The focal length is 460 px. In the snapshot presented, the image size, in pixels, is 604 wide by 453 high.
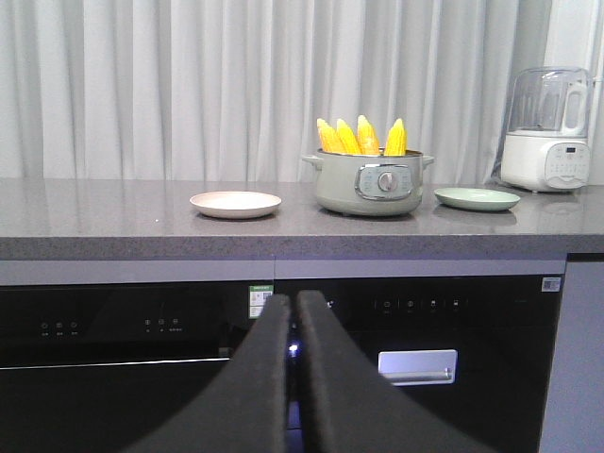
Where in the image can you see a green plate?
(477, 198)

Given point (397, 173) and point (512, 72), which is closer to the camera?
point (397, 173)

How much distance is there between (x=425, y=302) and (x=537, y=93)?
0.87 meters

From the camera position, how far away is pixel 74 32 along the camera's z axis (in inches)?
51.31

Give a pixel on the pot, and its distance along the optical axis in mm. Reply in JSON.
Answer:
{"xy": [368, 184], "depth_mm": 923}

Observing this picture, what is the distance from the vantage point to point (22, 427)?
2.736ft

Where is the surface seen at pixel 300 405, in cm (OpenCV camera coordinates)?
(0.2, 3.8, 9.0)

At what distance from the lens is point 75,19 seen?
1.29 metres

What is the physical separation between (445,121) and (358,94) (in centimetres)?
31.9

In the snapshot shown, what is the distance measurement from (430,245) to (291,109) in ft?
2.31

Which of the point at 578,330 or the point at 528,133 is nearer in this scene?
the point at 578,330

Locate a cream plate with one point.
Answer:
(234, 204)

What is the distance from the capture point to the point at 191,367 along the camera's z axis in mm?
843

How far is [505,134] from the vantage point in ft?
4.90

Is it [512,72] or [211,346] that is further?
[512,72]

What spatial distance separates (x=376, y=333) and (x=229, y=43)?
2.940ft

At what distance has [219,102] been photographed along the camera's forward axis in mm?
1375

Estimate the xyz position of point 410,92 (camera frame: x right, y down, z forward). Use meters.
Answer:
(0.356, -0.347, 1.419)

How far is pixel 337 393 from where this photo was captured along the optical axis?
0.236ft

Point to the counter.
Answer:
[114,222]

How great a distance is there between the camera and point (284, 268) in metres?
0.84
